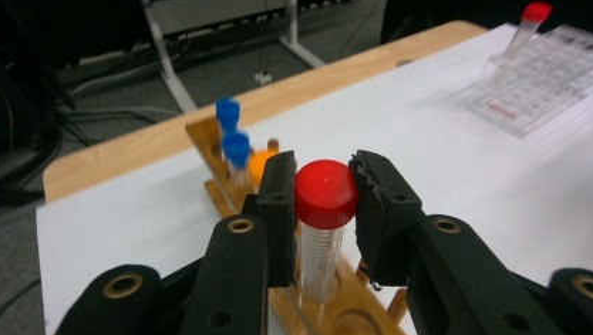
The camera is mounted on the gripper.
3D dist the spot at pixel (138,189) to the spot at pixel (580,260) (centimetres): 41.1
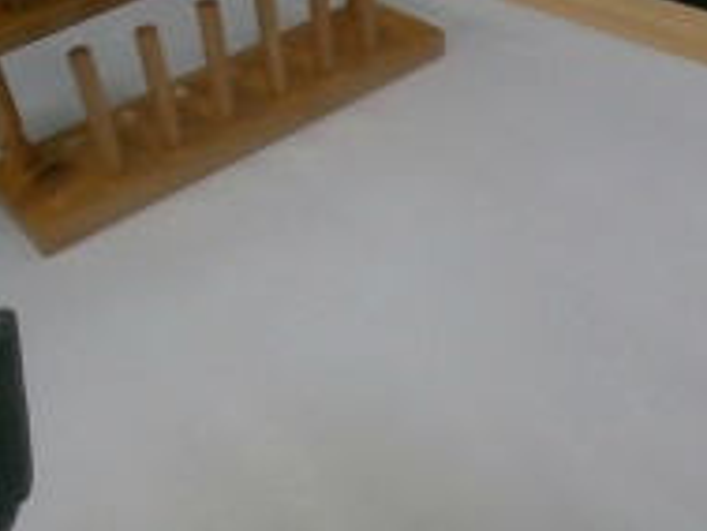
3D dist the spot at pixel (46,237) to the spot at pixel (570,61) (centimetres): 27.9
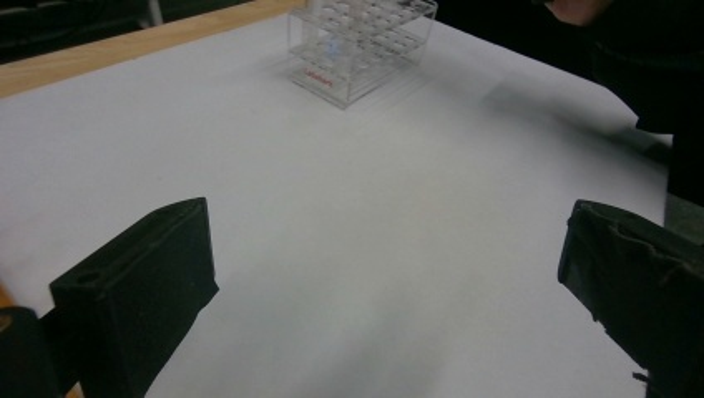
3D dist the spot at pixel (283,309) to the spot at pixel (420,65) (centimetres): 35.9
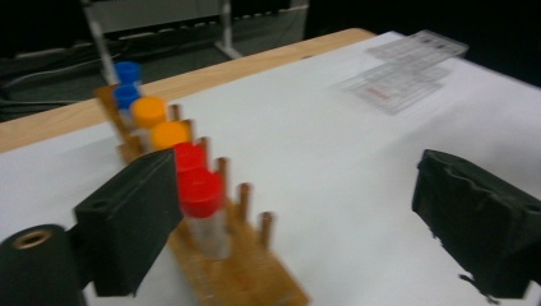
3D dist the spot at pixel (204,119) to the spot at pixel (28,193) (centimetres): 19.9
